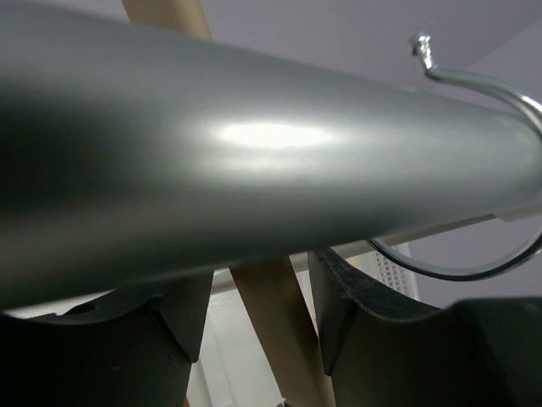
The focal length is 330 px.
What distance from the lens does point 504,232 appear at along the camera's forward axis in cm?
58.5

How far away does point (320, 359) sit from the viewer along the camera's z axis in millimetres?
122

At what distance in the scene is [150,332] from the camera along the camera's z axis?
0.07 meters

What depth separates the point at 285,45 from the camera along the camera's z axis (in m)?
0.49

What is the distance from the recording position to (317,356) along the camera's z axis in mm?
122

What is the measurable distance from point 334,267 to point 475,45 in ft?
2.10

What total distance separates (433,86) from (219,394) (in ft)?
2.24

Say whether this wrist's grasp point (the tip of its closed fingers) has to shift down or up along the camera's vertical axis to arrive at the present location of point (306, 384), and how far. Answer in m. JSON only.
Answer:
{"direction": "down", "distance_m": 0.050}

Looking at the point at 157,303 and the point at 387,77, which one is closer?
the point at 157,303

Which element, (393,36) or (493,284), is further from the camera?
(493,284)

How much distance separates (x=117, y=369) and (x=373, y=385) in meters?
0.05

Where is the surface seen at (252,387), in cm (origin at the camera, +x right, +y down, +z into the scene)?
(-3.2, 27.8, 51.1)

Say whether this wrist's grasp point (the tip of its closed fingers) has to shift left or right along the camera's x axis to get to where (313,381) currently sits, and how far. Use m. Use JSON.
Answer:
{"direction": "right", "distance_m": 0.021}

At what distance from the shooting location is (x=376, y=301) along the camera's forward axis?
0.254 feet

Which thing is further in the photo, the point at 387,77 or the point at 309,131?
the point at 387,77

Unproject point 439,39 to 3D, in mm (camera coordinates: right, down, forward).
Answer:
(272, -275, 535)

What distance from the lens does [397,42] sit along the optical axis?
525 mm

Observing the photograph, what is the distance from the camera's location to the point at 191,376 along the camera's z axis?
0.353 ft

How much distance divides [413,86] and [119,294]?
0.71m

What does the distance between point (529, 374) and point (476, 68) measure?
74.0 centimetres

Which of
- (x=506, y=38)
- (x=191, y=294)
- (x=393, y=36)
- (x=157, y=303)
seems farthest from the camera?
(x=506, y=38)

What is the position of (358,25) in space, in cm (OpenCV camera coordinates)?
(12.3, -26.3, 47.2)

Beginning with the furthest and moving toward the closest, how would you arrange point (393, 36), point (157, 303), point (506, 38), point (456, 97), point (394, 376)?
point (456, 97), point (506, 38), point (393, 36), point (157, 303), point (394, 376)

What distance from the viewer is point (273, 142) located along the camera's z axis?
67 mm

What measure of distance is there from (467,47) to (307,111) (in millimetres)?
645

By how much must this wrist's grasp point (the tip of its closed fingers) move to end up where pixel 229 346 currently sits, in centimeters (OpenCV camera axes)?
(-6.2, 19.8, 36.3)

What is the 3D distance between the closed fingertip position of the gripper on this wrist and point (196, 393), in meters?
0.42
